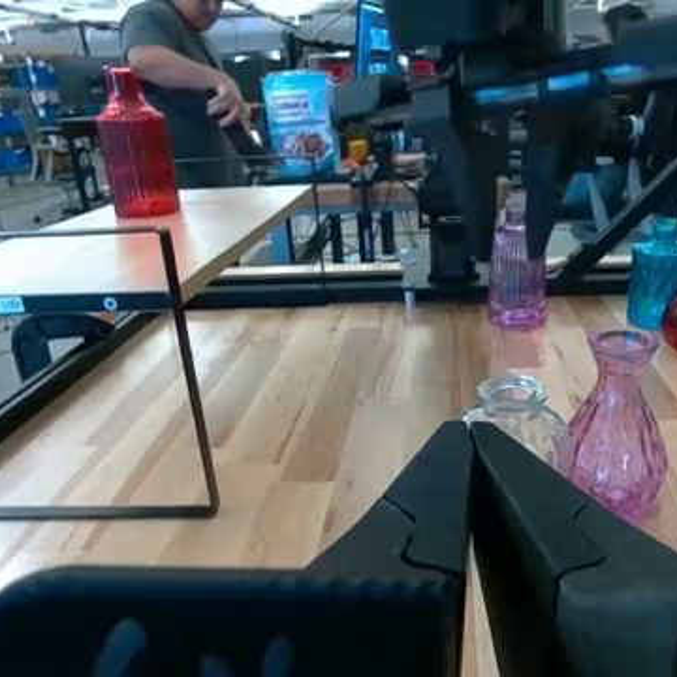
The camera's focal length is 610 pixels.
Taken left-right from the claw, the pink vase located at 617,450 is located 100mm right.
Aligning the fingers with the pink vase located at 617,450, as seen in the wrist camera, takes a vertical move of 117mm down.
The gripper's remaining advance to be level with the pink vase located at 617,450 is 203mm.
